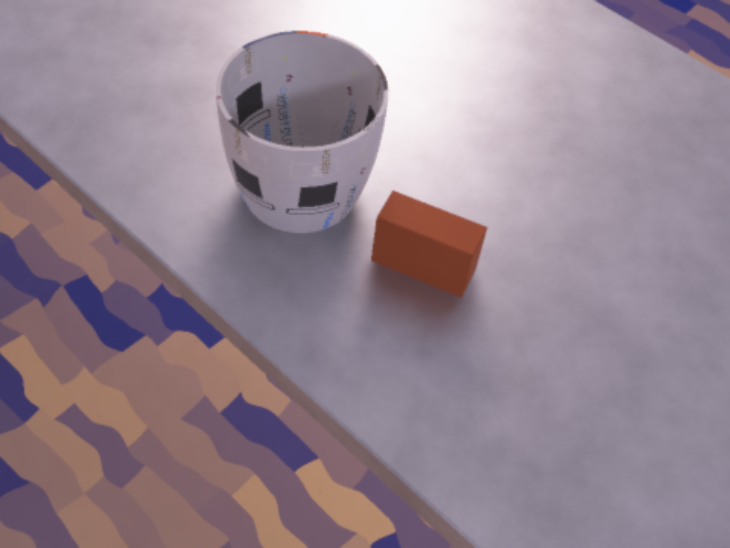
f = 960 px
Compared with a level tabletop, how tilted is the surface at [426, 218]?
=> 0 deg
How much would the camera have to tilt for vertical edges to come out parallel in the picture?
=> 54 deg
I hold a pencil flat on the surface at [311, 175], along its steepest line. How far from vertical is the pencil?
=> 3 deg
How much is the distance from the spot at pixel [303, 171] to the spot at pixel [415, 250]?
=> 0.11 meters
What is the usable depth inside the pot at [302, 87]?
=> 0.11 meters
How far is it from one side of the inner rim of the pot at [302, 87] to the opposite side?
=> 0.12 meters
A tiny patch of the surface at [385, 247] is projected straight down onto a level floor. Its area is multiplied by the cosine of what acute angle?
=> 90 deg
